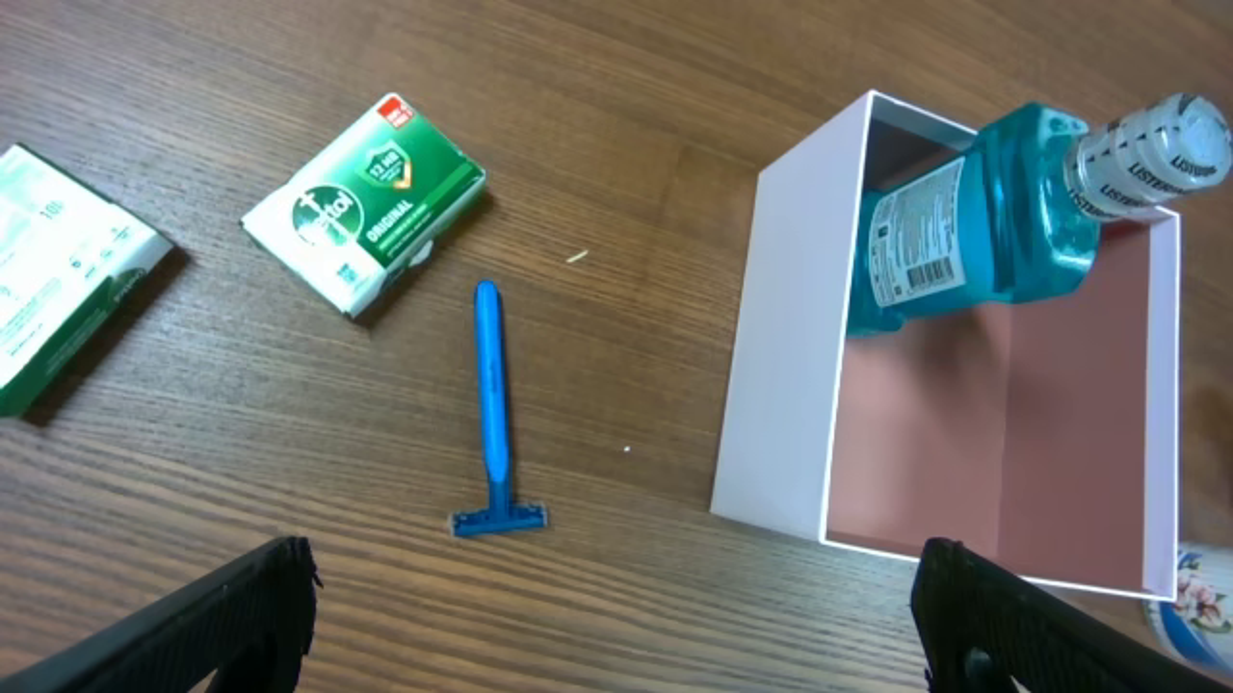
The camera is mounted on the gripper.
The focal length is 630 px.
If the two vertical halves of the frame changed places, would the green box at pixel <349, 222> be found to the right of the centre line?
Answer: Yes.
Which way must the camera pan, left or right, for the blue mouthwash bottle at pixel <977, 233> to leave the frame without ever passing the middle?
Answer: Left.
